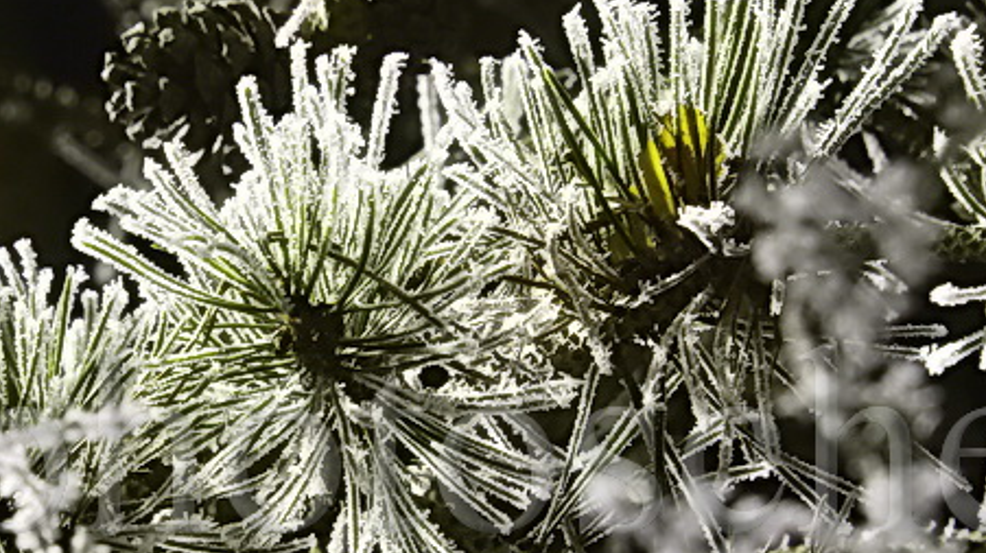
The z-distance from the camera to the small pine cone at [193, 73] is 18.6 inches.
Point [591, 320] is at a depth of 17.4 inches.
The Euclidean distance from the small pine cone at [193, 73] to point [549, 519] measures 4.1 inches.
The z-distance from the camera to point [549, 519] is 17.5 inches.
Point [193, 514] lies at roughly 18.0 inches from the camera.
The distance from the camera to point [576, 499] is 17.5 inches.
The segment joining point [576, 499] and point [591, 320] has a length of 1.2 inches.
